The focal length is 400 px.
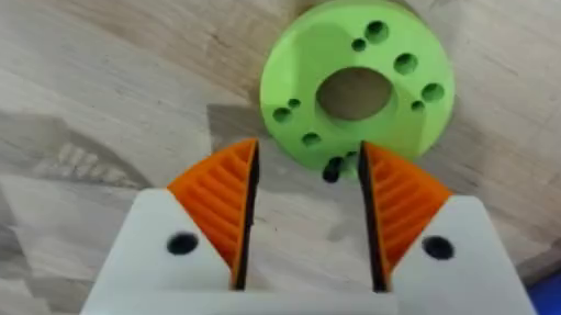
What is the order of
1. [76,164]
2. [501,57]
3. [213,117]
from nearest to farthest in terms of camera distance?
[501,57]
[213,117]
[76,164]

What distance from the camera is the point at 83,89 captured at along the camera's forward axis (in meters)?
0.211

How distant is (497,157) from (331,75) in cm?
10.3

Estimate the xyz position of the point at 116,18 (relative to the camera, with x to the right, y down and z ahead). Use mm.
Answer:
(-75, -64, 187)

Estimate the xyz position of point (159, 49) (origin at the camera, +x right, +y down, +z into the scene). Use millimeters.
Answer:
(-58, -52, 194)

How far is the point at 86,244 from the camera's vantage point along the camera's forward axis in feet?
0.925

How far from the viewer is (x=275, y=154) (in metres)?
0.224

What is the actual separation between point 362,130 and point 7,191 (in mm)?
222

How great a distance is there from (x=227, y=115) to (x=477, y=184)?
0.144 meters

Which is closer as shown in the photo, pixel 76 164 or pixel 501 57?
pixel 501 57

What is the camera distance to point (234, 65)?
19.5 cm

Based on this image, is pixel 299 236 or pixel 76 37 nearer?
pixel 76 37

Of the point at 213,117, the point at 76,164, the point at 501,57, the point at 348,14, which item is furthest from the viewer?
the point at 76,164

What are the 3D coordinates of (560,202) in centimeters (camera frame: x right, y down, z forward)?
(16.1, 2.6, 22.3)

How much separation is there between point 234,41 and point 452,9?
0.324ft

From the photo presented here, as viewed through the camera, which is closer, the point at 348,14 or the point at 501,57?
the point at 348,14

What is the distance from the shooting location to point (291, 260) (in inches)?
10.74

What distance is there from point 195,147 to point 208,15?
0.244ft

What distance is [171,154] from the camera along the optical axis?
230mm

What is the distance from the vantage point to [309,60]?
0.553 feet

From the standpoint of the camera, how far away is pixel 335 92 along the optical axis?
0.194 meters

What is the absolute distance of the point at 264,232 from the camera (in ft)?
0.855

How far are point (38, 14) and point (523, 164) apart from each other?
0.833 feet
